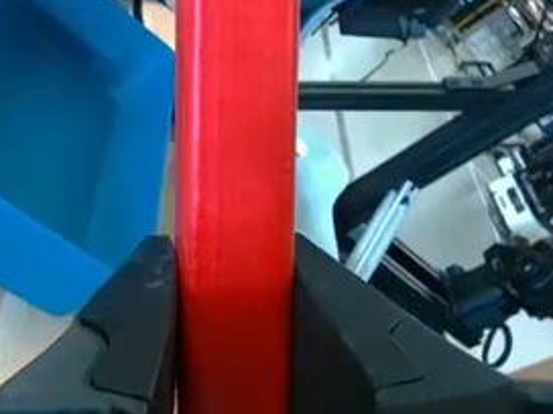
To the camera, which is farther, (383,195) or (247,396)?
(383,195)

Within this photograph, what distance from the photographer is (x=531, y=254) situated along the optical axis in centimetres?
81.6

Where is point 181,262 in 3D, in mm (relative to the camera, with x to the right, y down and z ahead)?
(-13, 7, 88)

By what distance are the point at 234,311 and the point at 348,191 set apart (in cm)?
61.5

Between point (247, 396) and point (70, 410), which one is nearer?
point (70, 410)

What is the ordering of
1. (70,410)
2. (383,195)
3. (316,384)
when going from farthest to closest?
(383,195)
(316,384)
(70,410)

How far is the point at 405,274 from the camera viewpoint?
79.2cm

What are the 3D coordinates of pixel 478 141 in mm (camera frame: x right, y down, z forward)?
(182, -62, 642)

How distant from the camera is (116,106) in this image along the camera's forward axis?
53.6cm

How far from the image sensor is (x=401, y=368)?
0.069 m

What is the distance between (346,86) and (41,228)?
1.196 feet

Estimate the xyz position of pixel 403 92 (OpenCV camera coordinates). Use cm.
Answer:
(11.2, -10.5, 61.7)

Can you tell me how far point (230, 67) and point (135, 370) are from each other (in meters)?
0.040

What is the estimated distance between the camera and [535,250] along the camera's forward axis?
0.816 m

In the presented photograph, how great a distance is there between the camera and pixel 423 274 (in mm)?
830

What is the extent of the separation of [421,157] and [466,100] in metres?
0.073

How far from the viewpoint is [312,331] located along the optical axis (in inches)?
3.00

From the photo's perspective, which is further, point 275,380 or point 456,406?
point 275,380

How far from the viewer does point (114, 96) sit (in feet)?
1.768

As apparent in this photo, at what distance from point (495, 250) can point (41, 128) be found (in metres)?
0.593

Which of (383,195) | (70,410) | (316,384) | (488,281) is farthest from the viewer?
(488,281)

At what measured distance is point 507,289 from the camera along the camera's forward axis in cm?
81.9

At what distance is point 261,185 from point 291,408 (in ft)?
0.097
